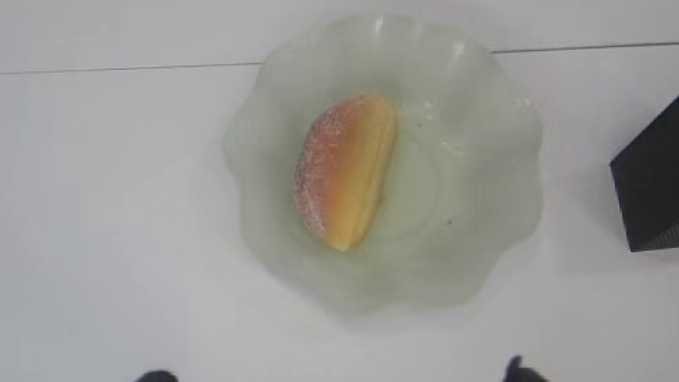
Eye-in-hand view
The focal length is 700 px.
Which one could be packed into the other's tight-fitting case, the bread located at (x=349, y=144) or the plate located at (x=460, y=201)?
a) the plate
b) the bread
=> b
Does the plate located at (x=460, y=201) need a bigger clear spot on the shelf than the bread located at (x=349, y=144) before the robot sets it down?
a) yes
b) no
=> a
